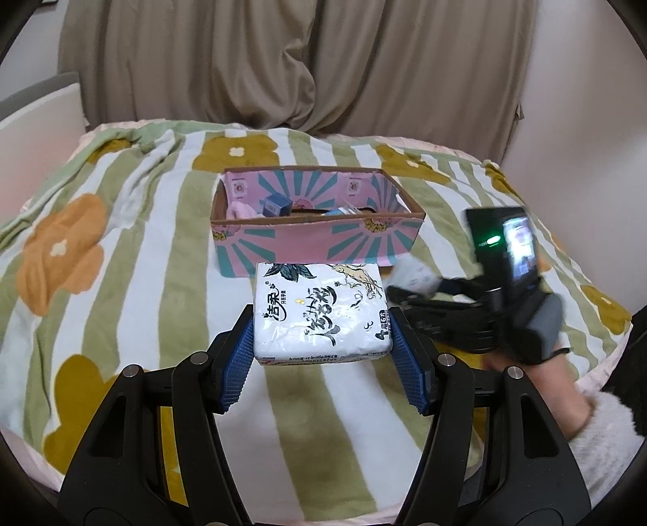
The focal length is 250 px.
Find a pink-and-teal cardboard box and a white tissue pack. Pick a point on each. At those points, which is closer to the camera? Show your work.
Pink-and-teal cardboard box: at (383, 232), depth ≈ 38.2 cm
White tissue pack: at (313, 313), depth ≈ 10.8 cm
Compare the depths: 10.8 < 38.2
Closer to the camera: white tissue pack
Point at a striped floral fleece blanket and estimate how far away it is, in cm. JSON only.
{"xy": [111, 278], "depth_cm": 31.7}
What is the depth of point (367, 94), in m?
0.916
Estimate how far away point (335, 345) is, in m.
0.101
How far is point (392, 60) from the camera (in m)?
0.809
